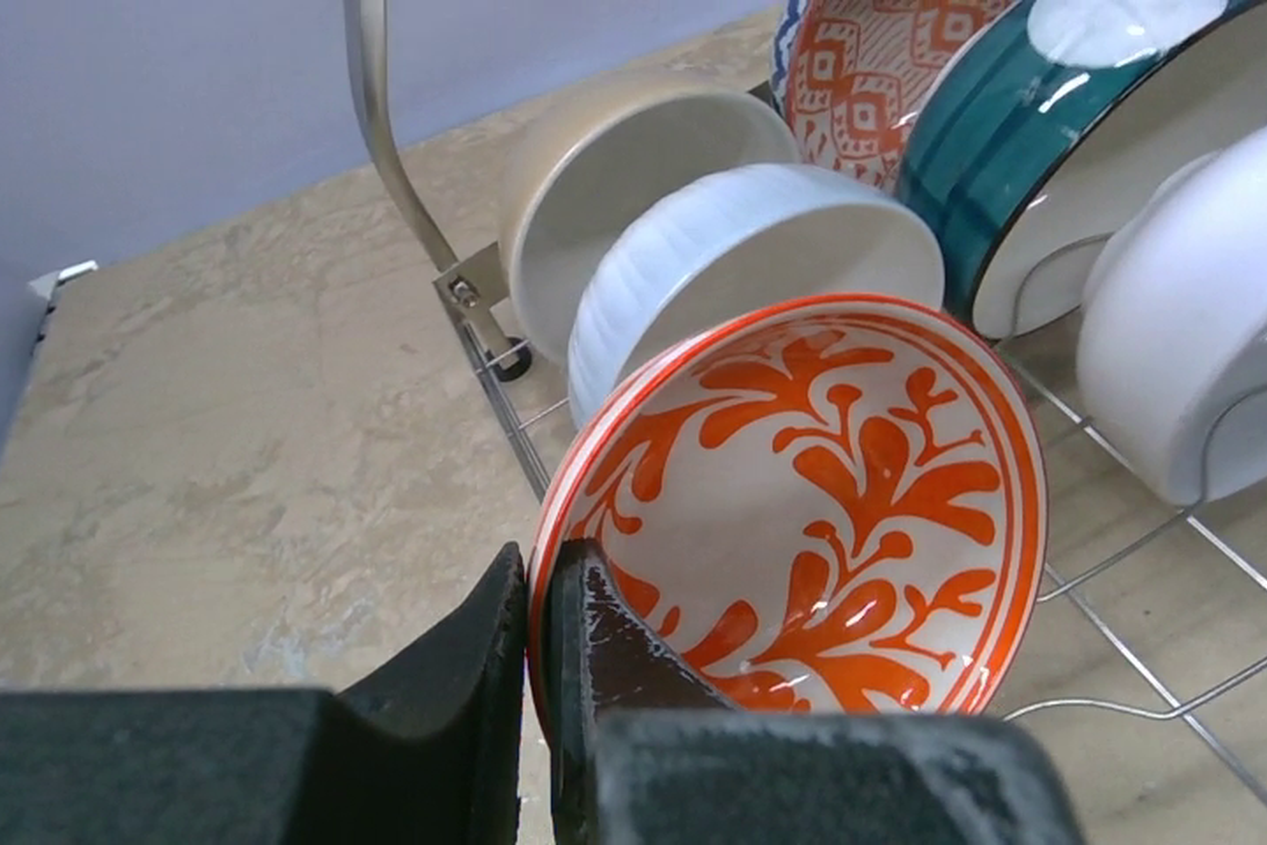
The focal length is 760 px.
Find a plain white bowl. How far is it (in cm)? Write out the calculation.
Location: (775, 233)
Edge pixels: (576, 323), (910, 211)
Apparent size = sqrt((910 - 576)^2 + (323 - 211)^2) = 352 px
Actual size ≈ 9.3 cm
Distance from the camera = focal length * actual size / apparent size = 760 * 9.3 / 352 = 20.1 cm
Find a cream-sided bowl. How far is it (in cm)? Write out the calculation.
Location: (644, 131)
Edge pixels: (507, 276), (727, 86)
Apparent size = sqrt((727 - 507)^2 + (276 - 86)^2) = 291 px
Actual size ≈ 9.0 cm
Distance from the camera = focal length * actual size / apparent size = 760 * 9.0 / 291 = 23.5 cm
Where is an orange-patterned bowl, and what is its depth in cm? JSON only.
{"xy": [801, 483], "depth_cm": 17.1}
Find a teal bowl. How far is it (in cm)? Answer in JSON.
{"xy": [1100, 88], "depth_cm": 18.3}
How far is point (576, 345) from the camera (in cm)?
21.0
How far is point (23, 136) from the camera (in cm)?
49.9
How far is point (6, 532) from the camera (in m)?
0.432
